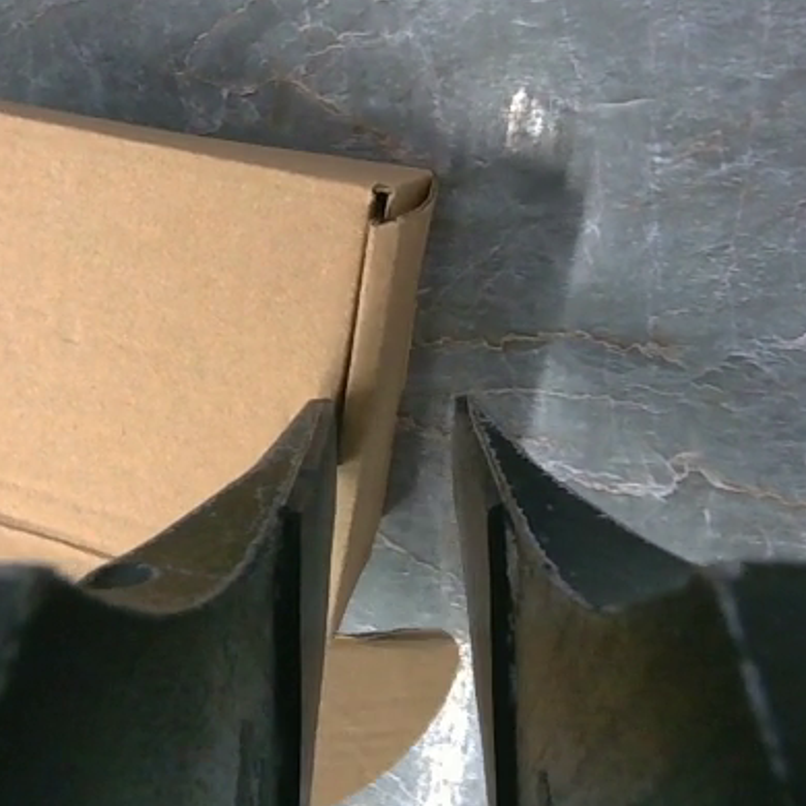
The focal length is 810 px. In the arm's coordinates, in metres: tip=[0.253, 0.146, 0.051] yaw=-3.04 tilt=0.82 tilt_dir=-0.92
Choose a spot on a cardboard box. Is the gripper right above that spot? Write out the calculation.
Cardboard box: at (40, 325)
Spot straight below the gripper: (485, 362)
Offset right in the picture ≈ -0.071 m
Offset up in the picture ≈ 0.014 m
Picture right, in the arm's axes = (cos(yaw), sin(yaw)) = (cos(-3.04), sin(-3.04)) = (-0.995, -0.101)
Picture up, in the arm's axes = (-sin(yaw), cos(yaw)) = (0.101, -0.995)
Move = offset right · picture right + offset up · picture up = -0.071 · (-0.995, -0.101) + 0.014 · (0.101, -0.995) = (0.072, -0.007) m
New position = tip + move = (0.253, 0.146) + (0.072, -0.007) = (0.325, 0.139) m
Length of the move = √(0.072² + (-0.007)²) = 0.072 m
Lined up (within 0.02 m)? 0.072 ≥ 0.02, so no
